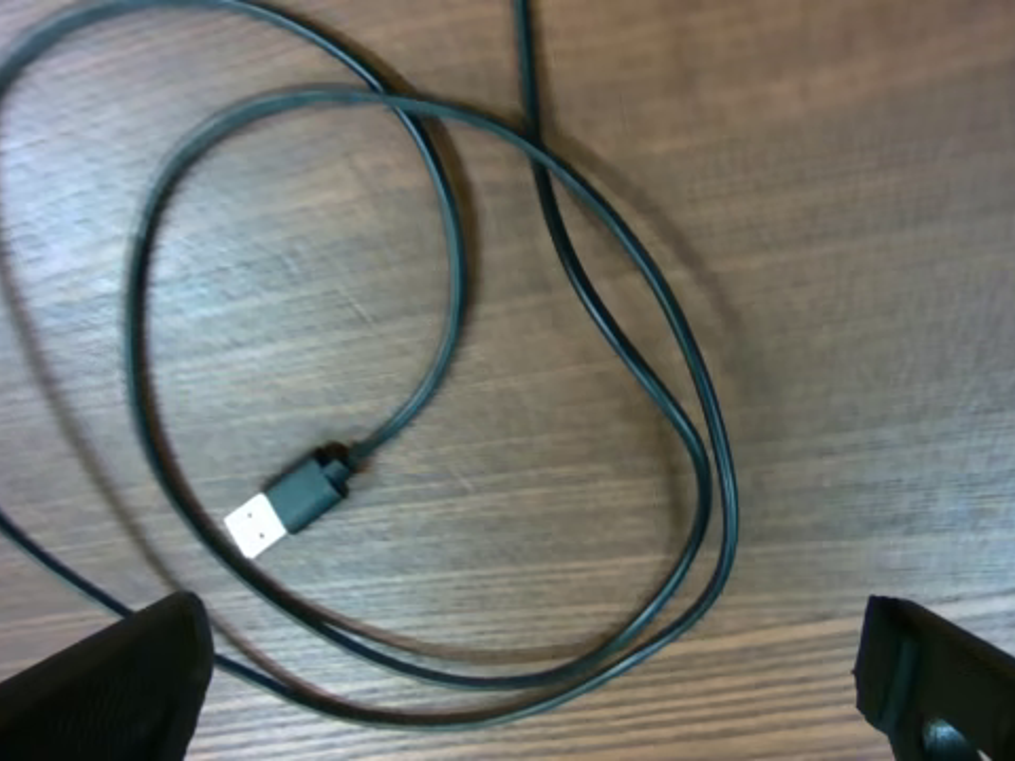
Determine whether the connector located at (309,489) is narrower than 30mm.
Yes
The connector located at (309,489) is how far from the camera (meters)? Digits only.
0.166
